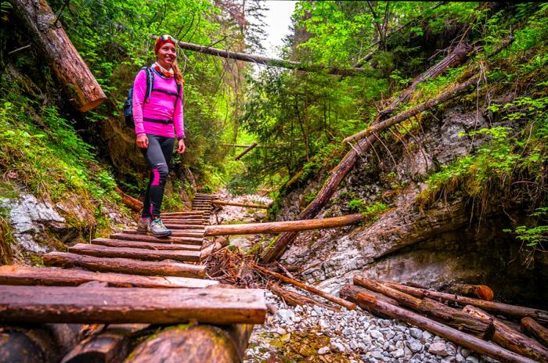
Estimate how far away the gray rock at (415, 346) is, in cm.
351.4
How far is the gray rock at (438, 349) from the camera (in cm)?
339.6
